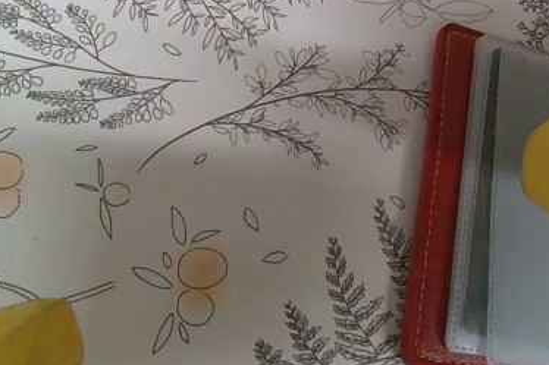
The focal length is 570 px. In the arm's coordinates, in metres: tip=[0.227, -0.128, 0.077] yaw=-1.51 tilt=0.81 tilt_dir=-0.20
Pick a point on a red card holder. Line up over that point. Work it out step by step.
Red card holder: at (426, 352)
Spot straight below the gripper: (296, 314)
Gap right in the picture ≈ 0.034 m
Gap up in the picture ≈ -0.010 m
Picture right, in the arm's axes = (cos(yaw), sin(yaw)) = (cos(-1.51), sin(-1.51)) = (0.061, -0.998)
Picture up, in the arm's axes = (-sin(yaw), cos(yaw)) = (0.998, 0.061)
Move = gap right × picture right + gap up × picture up = 0.034 × (0.061, -0.998) + (-0.010) × (0.998, 0.061) = (-0.008, -0.035) m
New position = tip + move = (0.227, -0.128) + (-0.008, -0.035) = (0.219, -0.163) m
Distance to move = √((-0.008)² + (-0.035)²) = 0.036 m
Lined up before the move (within 0.02 m)? 0.036 ≥ 0.02, so no
